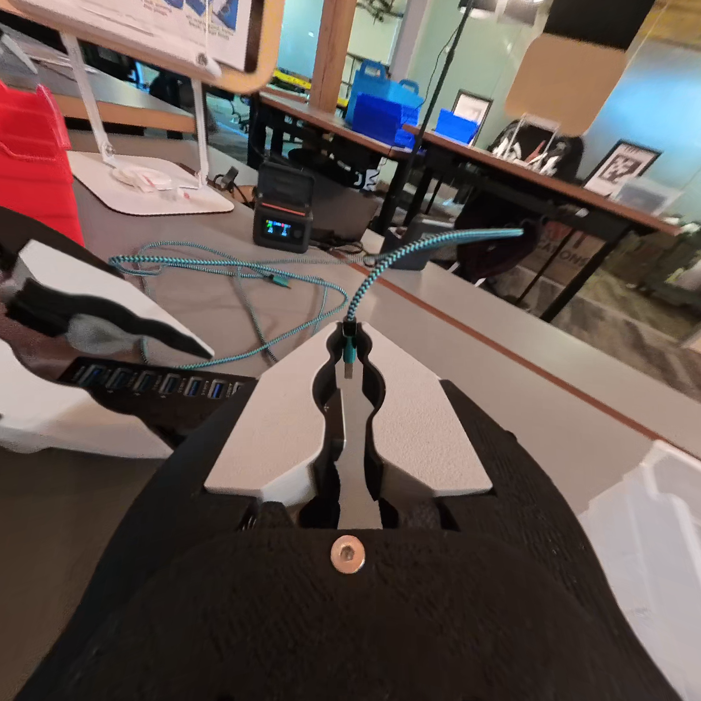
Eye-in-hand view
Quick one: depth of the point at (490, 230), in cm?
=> 15.3 cm
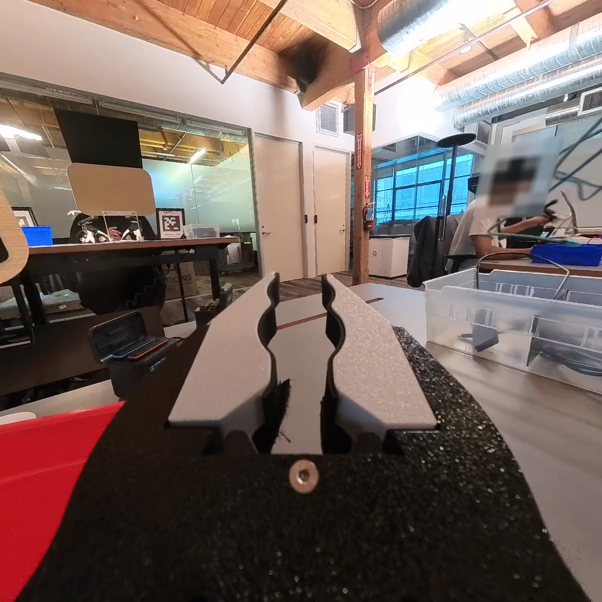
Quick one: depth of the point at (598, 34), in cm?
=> 279.3 cm
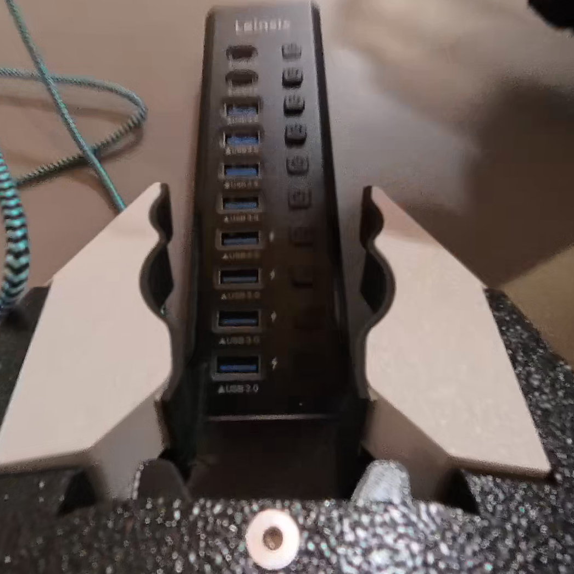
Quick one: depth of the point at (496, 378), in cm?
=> 7.7 cm
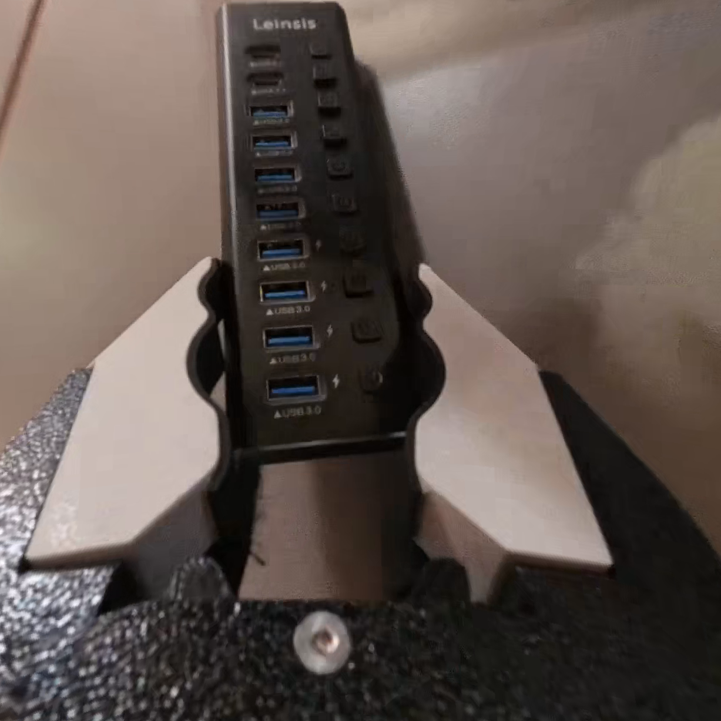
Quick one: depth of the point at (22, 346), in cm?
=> 25.8 cm
